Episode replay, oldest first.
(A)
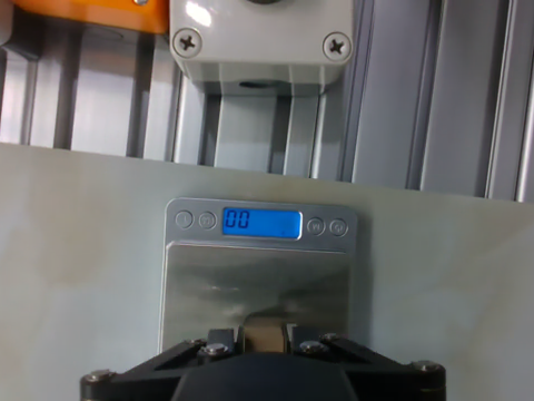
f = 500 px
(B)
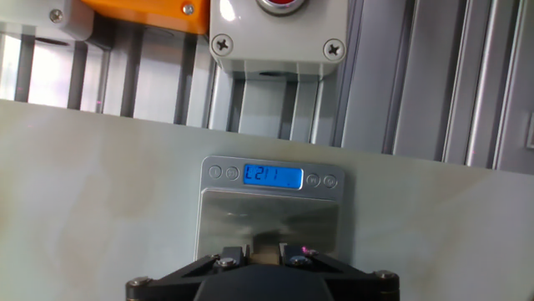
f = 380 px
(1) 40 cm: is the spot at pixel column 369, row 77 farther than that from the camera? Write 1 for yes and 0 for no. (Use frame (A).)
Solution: 0
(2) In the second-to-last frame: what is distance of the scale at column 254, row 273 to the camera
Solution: 26.8 cm
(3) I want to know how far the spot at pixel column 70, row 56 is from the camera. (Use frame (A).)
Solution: 27.5 cm
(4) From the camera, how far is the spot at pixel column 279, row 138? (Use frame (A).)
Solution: 28.1 cm
